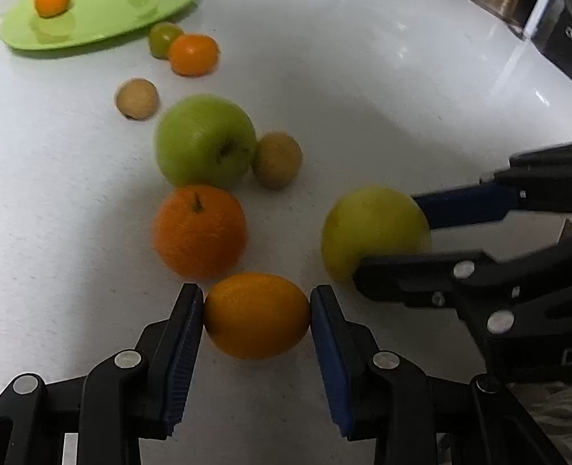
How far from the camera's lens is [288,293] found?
118mm

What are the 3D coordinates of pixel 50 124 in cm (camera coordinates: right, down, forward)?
(-15.9, -7.1, 19.1)

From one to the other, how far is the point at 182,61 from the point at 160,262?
0.14 metres

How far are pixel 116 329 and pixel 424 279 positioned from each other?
0.419ft

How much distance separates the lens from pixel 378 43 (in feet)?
0.99

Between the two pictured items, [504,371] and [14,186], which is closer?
[504,371]

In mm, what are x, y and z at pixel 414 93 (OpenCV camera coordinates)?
(110, -113, 265)

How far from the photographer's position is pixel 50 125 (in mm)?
191

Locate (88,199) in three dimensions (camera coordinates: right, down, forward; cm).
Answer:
(-10.7, -1.7, 16.9)

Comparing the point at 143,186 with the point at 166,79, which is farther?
the point at 166,79

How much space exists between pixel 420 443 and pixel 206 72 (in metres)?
0.25

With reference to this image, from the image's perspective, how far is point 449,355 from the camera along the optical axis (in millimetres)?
157

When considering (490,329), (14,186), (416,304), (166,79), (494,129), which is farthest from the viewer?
(494,129)

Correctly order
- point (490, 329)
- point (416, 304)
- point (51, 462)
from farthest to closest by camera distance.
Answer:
point (416, 304), point (490, 329), point (51, 462)

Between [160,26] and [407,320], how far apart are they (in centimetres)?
26.0

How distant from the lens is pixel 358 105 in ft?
0.80

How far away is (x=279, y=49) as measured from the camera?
0.27 m

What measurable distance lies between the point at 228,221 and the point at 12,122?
0.19 m

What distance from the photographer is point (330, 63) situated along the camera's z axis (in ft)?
0.88

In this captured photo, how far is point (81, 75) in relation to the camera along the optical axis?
8.65 inches

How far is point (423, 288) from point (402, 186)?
0.11 m

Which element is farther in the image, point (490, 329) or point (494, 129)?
point (494, 129)

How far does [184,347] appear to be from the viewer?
0.288 feet
